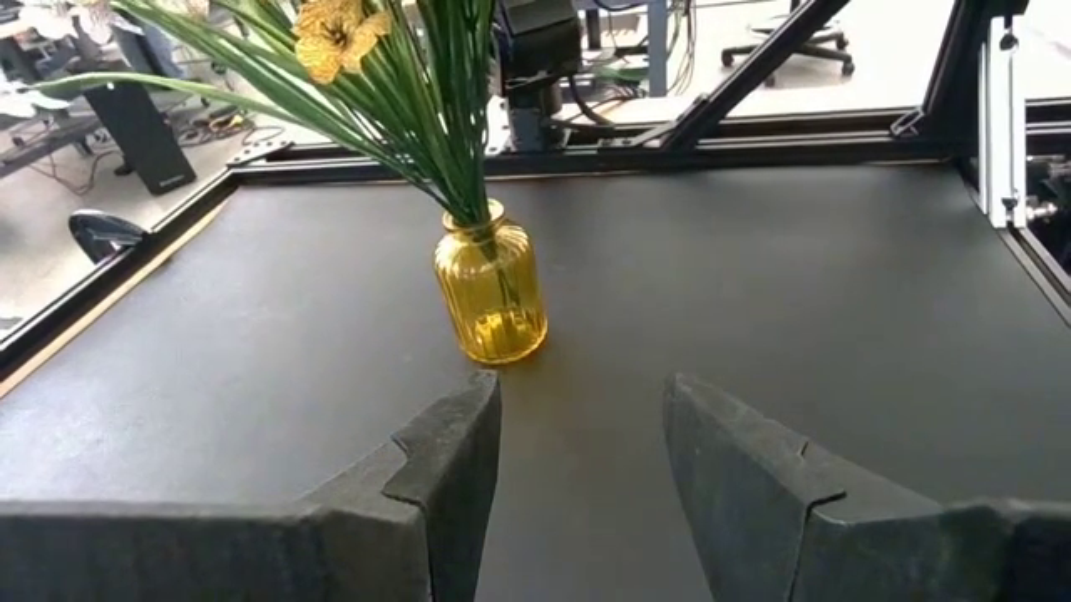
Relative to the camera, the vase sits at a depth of 30 cm.
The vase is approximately 6 cm in width.
